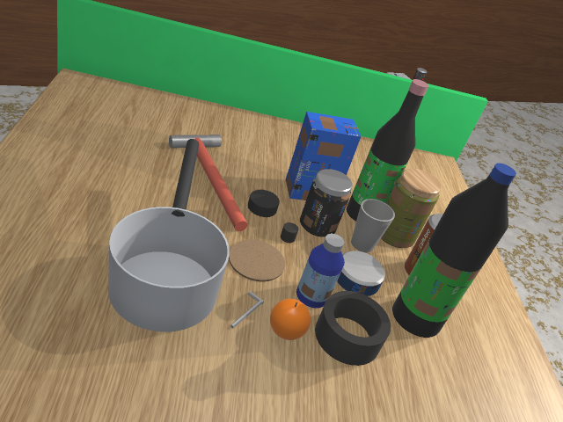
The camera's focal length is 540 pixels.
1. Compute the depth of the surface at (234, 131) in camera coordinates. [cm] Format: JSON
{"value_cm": 126}
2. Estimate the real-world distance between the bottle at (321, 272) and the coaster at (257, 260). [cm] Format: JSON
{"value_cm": 14}
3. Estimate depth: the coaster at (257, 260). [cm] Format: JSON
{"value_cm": 92}
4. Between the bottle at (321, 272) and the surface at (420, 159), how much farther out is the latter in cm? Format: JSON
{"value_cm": 55}
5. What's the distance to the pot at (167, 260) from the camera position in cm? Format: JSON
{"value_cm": 87}
